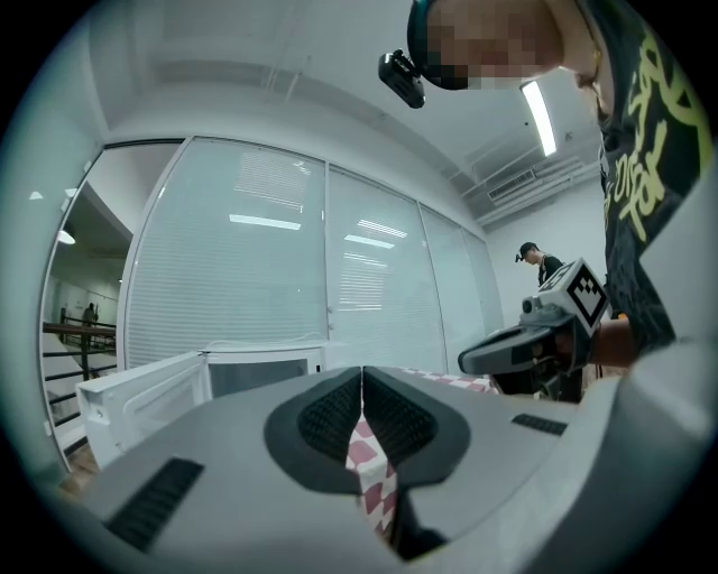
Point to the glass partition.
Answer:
(370, 242)

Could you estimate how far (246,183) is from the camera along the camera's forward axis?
81.0 cm

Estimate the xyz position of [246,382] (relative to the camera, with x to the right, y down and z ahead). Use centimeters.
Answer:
(-46.0, 38.8, 55.9)

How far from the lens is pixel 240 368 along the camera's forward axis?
0.562 meters

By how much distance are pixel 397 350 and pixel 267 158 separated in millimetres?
1585

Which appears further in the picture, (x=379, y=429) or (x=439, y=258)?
(x=439, y=258)

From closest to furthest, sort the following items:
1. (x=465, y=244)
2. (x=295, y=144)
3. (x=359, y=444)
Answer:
1. (x=359, y=444)
2. (x=295, y=144)
3. (x=465, y=244)

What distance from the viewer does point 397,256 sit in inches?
50.54

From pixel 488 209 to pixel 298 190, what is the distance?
3.203 metres

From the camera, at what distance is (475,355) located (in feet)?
0.358

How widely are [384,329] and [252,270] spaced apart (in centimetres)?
82.9

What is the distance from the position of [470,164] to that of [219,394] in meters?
3.566

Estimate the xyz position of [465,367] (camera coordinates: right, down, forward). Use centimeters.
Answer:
(8.4, 6.4, 11.6)

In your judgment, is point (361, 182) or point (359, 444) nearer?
point (359, 444)

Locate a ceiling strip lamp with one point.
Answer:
(539, 117)

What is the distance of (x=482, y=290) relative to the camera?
202.8cm

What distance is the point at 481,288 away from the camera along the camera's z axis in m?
2.026

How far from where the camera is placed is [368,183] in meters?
1.334

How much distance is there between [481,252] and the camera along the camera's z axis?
7.720ft
